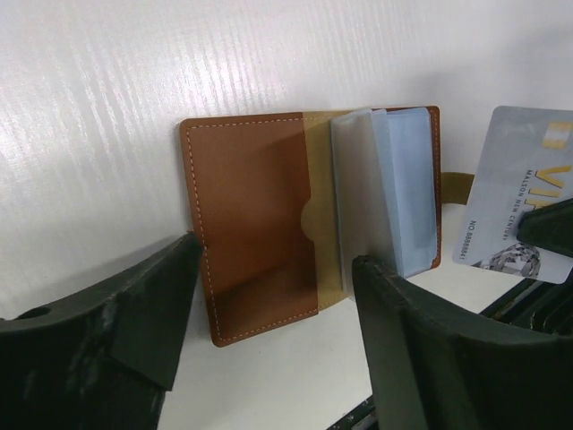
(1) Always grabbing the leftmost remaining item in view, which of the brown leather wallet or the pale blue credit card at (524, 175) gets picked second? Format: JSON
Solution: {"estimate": "the pale blue credit card"}
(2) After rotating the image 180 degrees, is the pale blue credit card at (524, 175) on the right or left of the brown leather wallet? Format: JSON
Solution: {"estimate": "left"}
